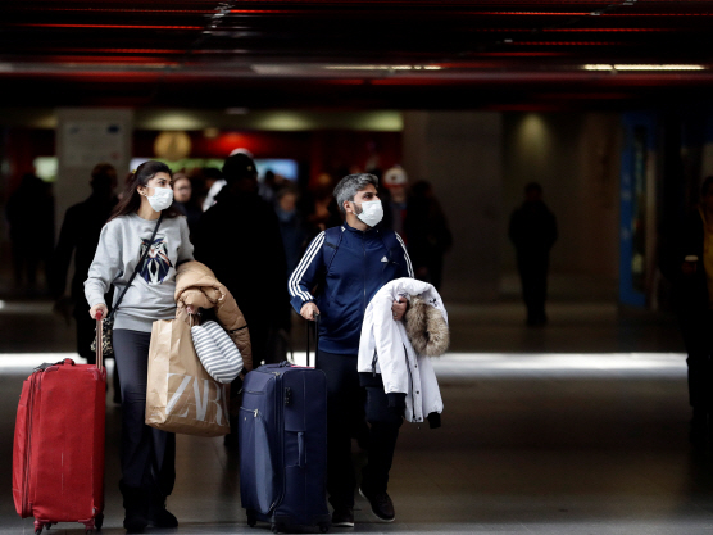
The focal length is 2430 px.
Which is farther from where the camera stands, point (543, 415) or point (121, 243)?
point (543, 415)

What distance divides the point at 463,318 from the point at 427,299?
22.0 metres

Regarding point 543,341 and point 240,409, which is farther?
point 543,341

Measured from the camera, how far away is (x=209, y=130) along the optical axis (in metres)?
60.1

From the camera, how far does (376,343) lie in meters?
11.7

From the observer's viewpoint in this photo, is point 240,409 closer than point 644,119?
Yes

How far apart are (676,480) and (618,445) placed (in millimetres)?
2067

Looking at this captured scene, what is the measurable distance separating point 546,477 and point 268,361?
3.60 meters

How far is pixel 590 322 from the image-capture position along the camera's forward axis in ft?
108

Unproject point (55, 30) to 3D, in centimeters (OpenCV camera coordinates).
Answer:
(-215, -170, 1742)

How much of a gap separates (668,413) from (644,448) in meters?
2.74

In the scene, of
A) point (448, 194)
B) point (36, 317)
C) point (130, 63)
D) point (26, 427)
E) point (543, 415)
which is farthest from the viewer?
point (448, 194)

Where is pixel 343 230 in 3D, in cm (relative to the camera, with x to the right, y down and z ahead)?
(-7, -19, 1247)

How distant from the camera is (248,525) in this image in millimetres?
12078

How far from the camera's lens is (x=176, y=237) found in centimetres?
1223

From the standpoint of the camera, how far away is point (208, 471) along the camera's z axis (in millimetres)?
14758

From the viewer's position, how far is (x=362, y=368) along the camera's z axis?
461 inches

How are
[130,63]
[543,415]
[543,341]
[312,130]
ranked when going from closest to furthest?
[543,415] < [130,63] < [543,341] < [312,130]

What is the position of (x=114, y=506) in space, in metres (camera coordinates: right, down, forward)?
(-1.28, 1.27, 12.91)

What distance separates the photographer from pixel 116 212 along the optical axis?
12189 mm

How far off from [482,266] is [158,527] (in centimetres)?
2992

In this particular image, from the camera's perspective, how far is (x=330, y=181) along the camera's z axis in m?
38.8

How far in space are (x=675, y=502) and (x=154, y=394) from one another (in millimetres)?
3314
